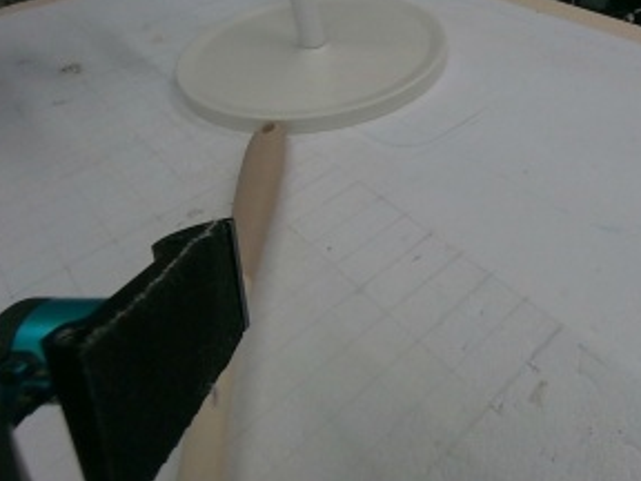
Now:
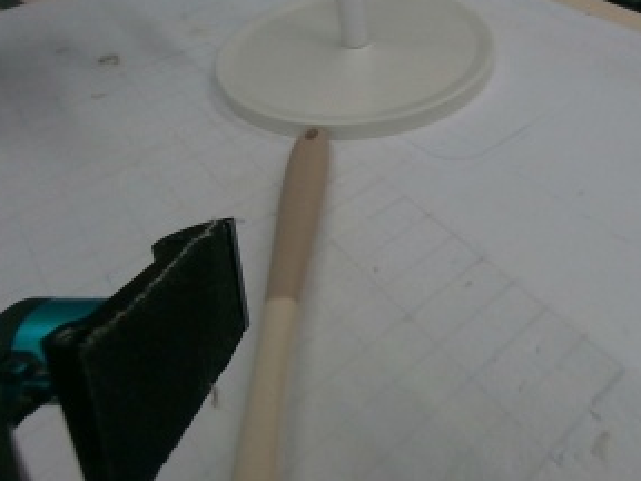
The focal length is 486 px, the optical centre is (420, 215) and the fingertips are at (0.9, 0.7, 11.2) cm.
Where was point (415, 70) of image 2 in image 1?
[369, 66]
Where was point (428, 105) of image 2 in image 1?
[381, 98]
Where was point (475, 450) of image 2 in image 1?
[420, 405]
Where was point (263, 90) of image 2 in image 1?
[222, 90]
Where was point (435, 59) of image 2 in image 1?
[388, 55]
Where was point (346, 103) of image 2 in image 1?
[301, 99]
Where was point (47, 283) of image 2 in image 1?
[7, 277]
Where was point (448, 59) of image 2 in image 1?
[401, 55]
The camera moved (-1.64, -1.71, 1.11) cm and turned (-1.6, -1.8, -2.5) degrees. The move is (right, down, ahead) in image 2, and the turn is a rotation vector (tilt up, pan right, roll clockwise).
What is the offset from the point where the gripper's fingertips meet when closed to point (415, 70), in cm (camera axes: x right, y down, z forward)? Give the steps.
Same point in image 1: (369, 66)
Lens distortion: small
With the camera's turn undone = (369, 66) rotated by (1.6, 1.8, 2.5) degrees = (391, 50)
Disparity in x = 391 - 415 = -24 px
Pixels from centre = 391 - 420 = -29 px
Depth = (focal length * move right - pixels from centre * move ahead) / disparity = (486 * (-1.64) - (-29) * 1.11) / (-24) = (-797.04 - (-32.19)) / (-24) = -764.85 / (-24) = 31.9 cm
Right of the camera = (x - centre x) * depth / focal length = (415 - 420) * 31.9 / 486 = -0.3 cm
Down from the camera = (y - centre y) * depth / focal length = (70 - 215) * 31.9 / 486 = -9.5 cm
From the fingertips = (right, down, depth) - fingertips = (-0.3, -9.5, 31.9) - (0.9, 0.7, 11.2) = (-1.2, -10.2, 20.7) cm
Between the fingers? no
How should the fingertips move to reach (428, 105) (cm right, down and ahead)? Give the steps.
Same point in image 1: (381, 98)
Lens distortion: small
With the camera's turn undone = (381, 98) rotated by (1.6, 1.8, 2.5) degrees = (402, 83)
Disparity in x = 402 - 428 = -26 px
Pixels from centre = 402 - 420 = -18 px
Depth = (focal length * move right - pixels from centre * move ahead) / disparity = (486 * (-1.64) - (-18) * 1.11) / (-26) = (-797.04 - (-19.98)) / (-26) = -777.06 / (-26) = 29.9 cm
Right of the camera = (x - centre x) * depth / focal length = (428 - 420) * 29.9 / 486 = 0.5 cm
Down from the camera = (y - centre y) * depth / focal length = (105 - 215) * 29.9 / 486 = -6.8 cm
From the fingertips = (right, down, depth) - fingertips = (0.5, -6.8, 29.9) - (0.9, 0.7, 11.2) = (-0.4, -7.5, 18.7) cm
Between the fingers? no
